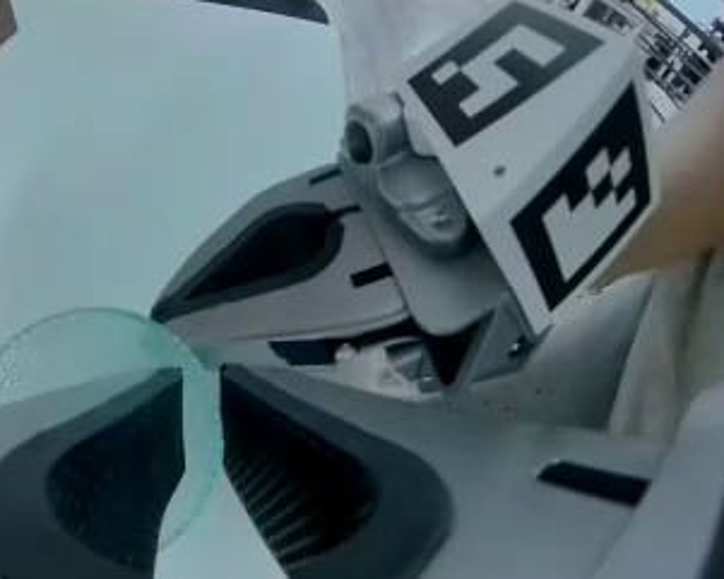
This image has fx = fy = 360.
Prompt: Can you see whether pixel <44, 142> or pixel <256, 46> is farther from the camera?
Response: pixel <256, 46>

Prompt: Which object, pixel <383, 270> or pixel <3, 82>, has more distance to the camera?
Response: pixel <3, 82>

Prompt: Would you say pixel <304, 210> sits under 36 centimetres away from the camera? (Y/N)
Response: Y

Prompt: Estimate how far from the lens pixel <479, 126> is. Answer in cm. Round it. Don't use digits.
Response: ten centimetres

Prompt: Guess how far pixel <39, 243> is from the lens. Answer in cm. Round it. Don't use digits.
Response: sixteen centimetres

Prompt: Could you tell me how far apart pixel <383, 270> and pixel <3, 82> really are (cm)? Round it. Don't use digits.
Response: thirty-six centimetres

